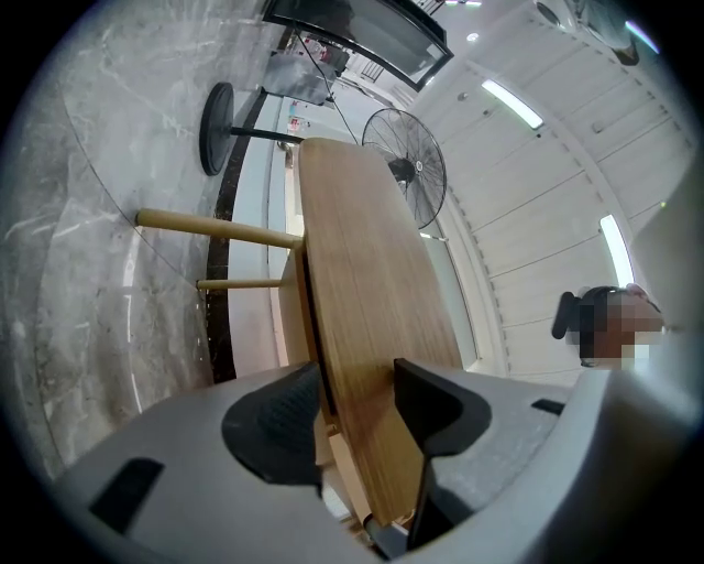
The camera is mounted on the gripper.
the board @ (364, 288) distance from viewpoint = 0.12 m
the point at (476, 278) ↔ the board @ (364, 288) distance = 2.51 m
the point at (490, 230) range from camera = 1.93 m
